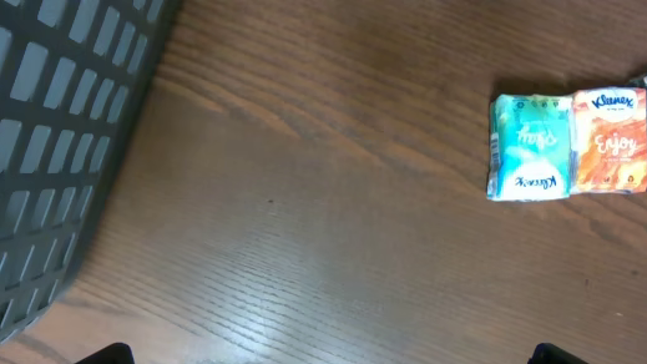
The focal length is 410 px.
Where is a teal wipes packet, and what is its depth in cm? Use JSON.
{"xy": [530, 119], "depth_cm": 28.1}
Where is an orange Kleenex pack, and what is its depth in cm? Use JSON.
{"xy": [611, 110], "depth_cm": 28.0}
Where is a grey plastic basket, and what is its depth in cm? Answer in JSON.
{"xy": [40, 66], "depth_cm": 18.4}
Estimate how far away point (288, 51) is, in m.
0.315
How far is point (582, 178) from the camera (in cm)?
28.6
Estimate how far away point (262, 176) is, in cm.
32.4
